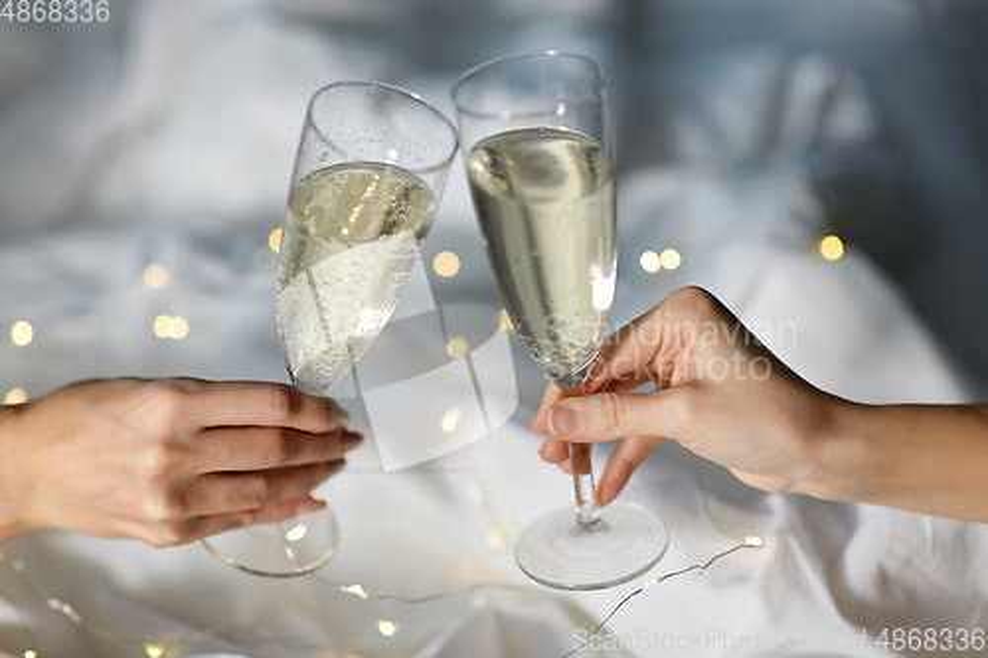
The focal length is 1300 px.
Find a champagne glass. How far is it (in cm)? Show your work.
Location: (556, 277)
Edge pixels: (524, 56), (599, 585)
Size in the image = sqrt((599 - 524)^2 + (585 - 56)^2) = 534 px
Physical size ≈ 19.0 cm
Distance = focal length * physical size / size in the image = 1300 * 19.0 / 534 = 46.3 cm
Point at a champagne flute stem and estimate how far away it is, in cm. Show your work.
Location: (583, 475)
Edge pixels: (572, 386), (589, 526)
Size in the image = sqrt((589 - 572)^2 + (526 - 386)^2) = 141 px
Physical size ≈ 5.9 cm
Distance = focal length * physical size / size in the image = 1300 * 5.9 / 141 = 54.4 cm
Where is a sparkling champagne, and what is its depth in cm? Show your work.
Location: (550, 240)
Edge pixels: (530, 129), (574, 384)
Size in the image = sqrt((574 - 530)^2 + (384 - 129)^2) = 259 px
Physical size ≈ 9.2 cm
Distance = focal length * physical size / size in the image = 1300 * 9.2 / 259 = 46.2 cm
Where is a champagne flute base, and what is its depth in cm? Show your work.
Location: (591, 548)
Edge pixels: (516, 558), (668, 538)
Size in the image = sqrt((668 - 516)^2 + (558 - 538)^2) = 153 px
Physical size ≈ 6.4 cm
Distance = focal length * physical size / size in the image = 1300 * 6.4 / 153 = 54.4 cm
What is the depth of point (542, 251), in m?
0.461
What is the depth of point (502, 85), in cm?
46.3
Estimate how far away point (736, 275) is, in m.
0.699
